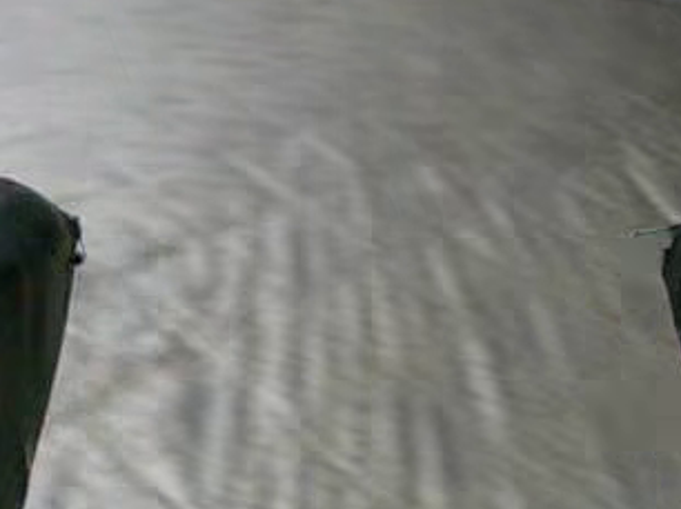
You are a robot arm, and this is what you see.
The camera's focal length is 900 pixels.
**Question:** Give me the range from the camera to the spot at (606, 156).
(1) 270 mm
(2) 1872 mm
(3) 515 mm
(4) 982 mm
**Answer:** (4)

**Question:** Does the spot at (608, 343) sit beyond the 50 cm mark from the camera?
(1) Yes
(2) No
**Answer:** (1)

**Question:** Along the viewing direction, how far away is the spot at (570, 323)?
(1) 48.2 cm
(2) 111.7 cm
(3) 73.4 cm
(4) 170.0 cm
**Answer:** (3)

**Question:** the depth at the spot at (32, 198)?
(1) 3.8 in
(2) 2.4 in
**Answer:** (1)

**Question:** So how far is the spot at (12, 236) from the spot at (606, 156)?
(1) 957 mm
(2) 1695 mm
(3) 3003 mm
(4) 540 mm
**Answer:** (1)

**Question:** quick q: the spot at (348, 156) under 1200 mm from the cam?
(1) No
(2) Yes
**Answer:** (2)

